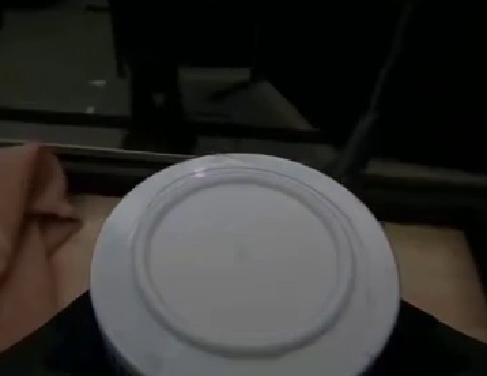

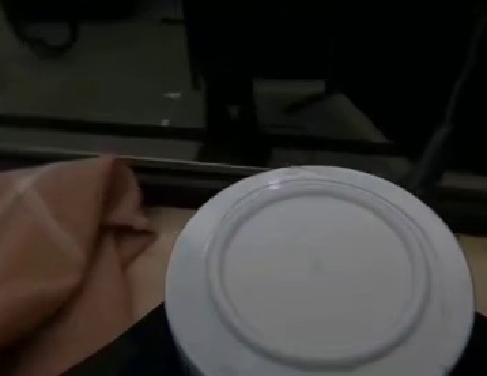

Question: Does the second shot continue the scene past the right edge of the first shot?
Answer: no

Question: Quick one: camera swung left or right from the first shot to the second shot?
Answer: left

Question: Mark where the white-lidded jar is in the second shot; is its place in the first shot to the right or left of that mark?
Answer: left

